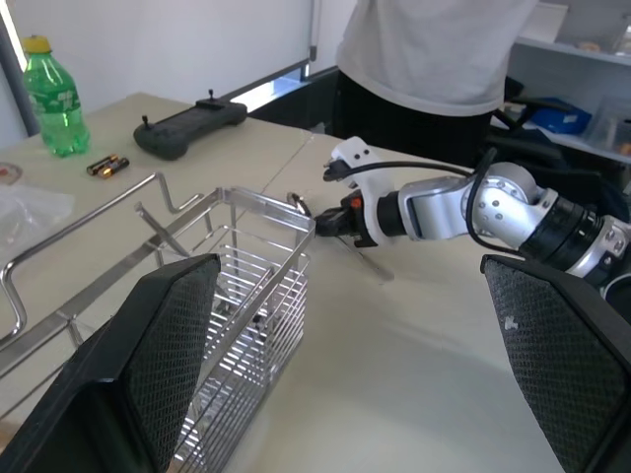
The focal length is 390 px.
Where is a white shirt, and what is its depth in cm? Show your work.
Location: (434, 50)
Endpoints: (337, 58), (507, 58)
Size in the image = 507 - 337 = 170 px
Actual size ≈ 35.8 cm
Depth = focal length · actual size / size in the image = 390 · 35.8 / 170 = 82.1 cm
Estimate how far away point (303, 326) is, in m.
0.363
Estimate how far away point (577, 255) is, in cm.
29.5
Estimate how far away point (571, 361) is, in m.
0.068
